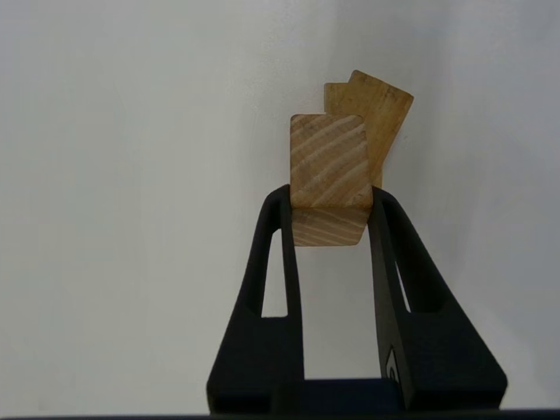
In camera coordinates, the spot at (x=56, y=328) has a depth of 26.5 centimeters.
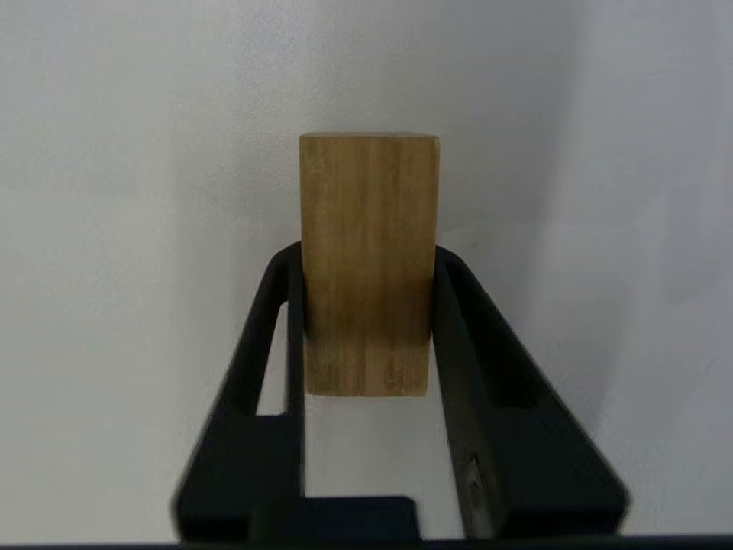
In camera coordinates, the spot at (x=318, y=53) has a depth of 11.8 centimeters.
